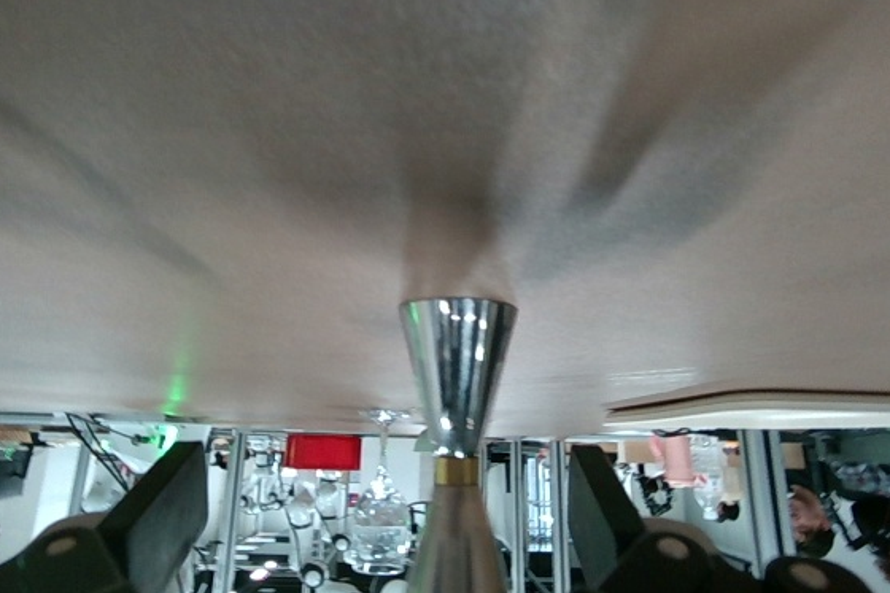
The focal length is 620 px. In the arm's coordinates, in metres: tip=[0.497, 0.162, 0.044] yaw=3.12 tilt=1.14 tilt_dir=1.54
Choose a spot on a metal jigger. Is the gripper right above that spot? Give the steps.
Metal jigger: pixel (458, 336)
Spot straight below the gripper: (391, 288)
Offset right in the image ≈ 0.020 m
Offset up in the image ≈ -0.016 m
Image right, in the arm's axes = (cos(yaw), sin(yaw)) = (cos(3.12), sin(3.12)) = (-1.000, 0.022)
Image up, in the arm's axes = (-sin(yaw), cos(yaw)) = (-0.022, -1.000)
Move = offset right × image right + offset up × image up = 0.020 × (-1.000, 0.022) + (-0.016) × (-0.022, -1.000) = (-0.020, 0.016) m
New position = tip + move = (0.497, 0.162) + (-0.020, 0.016) = (0.477, 0.178) m
Length of the move = √((-0.020)² + 0.016²) = 0.026 m
Lined up (within 0.02 m)? 0.026 ≥ 0.02, so no
